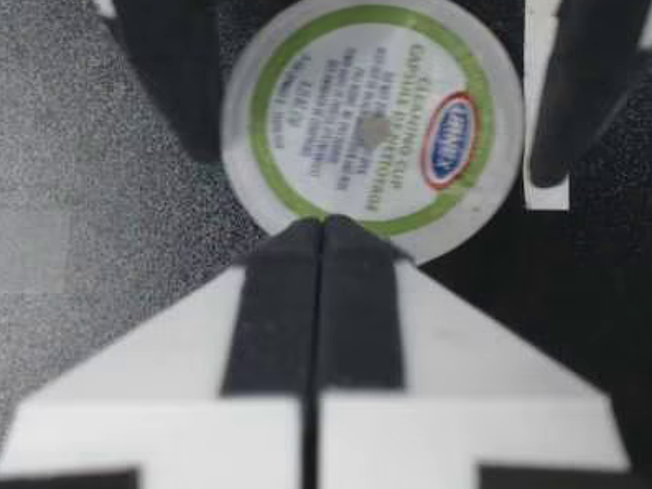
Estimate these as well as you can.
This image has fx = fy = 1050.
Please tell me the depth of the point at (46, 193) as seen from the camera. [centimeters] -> around 21.8cm
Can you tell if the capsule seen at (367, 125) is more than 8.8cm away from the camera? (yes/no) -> yes
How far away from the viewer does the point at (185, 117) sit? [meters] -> around 0.154m
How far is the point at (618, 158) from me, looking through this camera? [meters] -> around 0.212m
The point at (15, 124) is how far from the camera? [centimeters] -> around 22.3cm
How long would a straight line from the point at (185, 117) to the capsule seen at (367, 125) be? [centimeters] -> around 3.8cm
